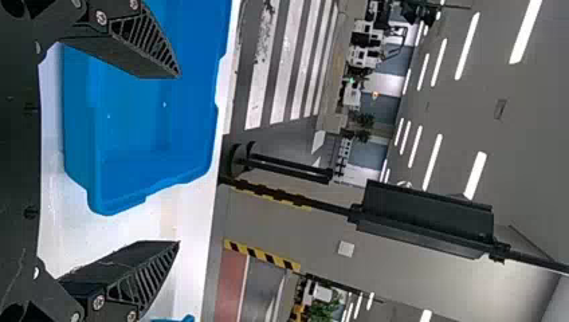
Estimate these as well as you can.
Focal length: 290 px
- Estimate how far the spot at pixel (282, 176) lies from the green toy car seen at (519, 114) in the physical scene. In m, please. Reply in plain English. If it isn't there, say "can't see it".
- can't see it
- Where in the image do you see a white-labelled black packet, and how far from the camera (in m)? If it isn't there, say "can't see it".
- can't see it
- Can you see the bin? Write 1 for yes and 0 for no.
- 1
